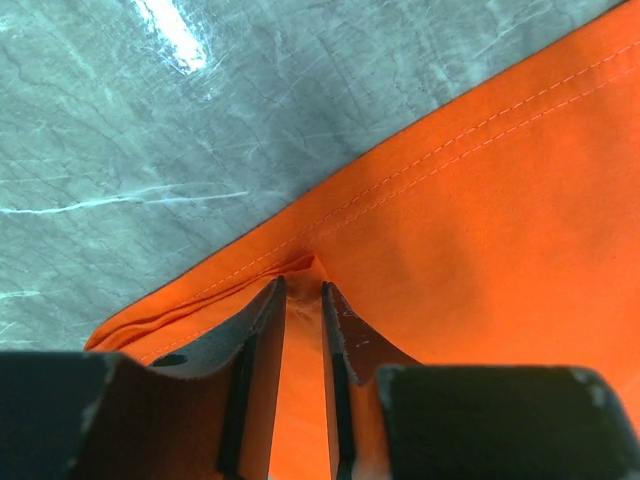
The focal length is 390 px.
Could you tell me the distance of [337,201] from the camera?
0.454 ft

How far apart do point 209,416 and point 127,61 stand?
0.337 feet

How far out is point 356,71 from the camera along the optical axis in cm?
11.5

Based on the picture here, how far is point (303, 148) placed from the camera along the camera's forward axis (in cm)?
12.8

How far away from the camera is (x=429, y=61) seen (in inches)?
4.50

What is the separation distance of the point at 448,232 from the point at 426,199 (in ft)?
0.06

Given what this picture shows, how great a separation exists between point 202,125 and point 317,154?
0.04m

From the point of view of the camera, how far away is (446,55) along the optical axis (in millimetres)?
114

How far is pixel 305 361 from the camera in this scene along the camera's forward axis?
18.8cm

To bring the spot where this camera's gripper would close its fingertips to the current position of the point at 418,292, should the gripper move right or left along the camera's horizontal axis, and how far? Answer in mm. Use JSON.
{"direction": "right", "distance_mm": 48}

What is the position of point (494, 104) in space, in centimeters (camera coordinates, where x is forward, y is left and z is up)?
(12.2, -5.5, 4.3)

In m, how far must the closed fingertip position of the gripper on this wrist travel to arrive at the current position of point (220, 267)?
0.03

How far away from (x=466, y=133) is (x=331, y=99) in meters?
0.04

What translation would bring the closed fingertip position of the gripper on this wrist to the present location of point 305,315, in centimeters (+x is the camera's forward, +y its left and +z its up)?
(1.9, 0.0, -1.4)

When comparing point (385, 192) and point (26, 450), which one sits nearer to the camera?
point (26, 450)

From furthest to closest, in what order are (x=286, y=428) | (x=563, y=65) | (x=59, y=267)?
(x=286, y=428) → (x=59, y=267) → (x=563, y=65)

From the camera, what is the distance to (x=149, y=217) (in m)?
0.14

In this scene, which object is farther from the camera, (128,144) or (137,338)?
(137,338)

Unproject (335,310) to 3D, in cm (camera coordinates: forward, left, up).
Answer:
(11.0, -0.5, -1.9)

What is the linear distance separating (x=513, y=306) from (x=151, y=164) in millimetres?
158

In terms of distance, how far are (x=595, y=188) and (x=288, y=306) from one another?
0.12 metres

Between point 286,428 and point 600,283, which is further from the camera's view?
point 286,428

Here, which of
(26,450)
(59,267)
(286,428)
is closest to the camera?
(26,450)

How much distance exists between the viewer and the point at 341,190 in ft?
0.45

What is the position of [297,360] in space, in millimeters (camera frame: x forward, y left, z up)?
(187, 10, -56)

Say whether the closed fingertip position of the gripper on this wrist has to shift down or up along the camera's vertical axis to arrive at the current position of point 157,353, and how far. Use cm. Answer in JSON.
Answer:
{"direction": "down", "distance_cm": 3.2}

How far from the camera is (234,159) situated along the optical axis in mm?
129
